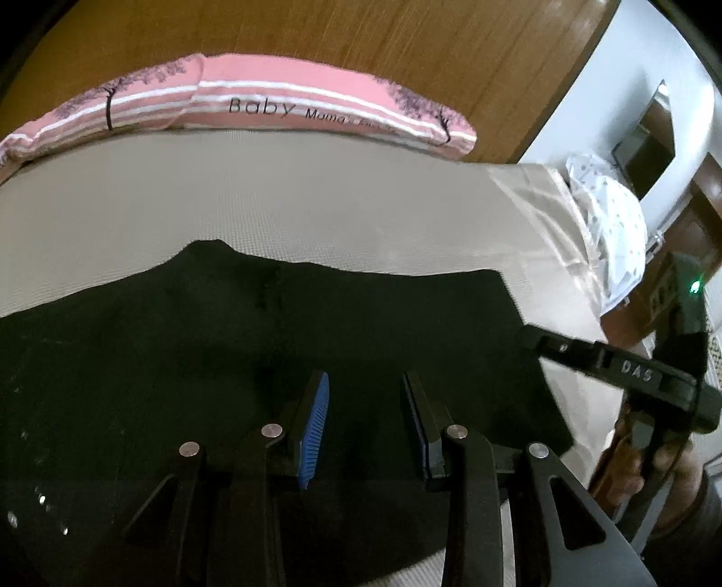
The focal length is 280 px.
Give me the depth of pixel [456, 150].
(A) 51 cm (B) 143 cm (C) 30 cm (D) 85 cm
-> (A) 51 cm
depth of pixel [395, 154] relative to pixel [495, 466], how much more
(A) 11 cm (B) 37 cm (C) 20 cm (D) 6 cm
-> (B) 37 cm
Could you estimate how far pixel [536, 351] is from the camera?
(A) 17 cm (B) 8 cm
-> (A) 17 cm
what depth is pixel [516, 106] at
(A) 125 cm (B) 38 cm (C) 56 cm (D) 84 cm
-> (C) 56 cm
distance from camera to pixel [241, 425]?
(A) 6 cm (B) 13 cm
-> (B) 13 cm
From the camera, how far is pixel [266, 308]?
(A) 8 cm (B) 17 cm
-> (B) 17 cm
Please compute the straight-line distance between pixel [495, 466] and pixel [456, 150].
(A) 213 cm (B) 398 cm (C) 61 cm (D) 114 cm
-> (C) 61 cm
